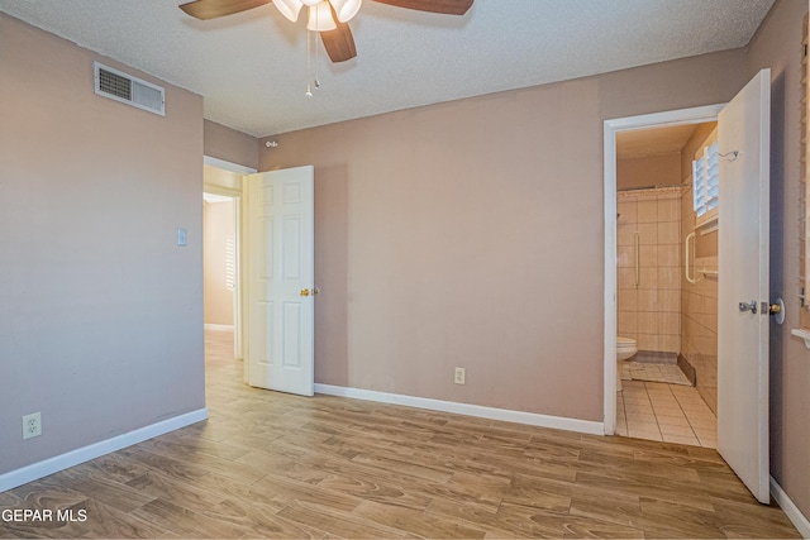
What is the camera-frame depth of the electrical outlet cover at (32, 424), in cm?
230.3
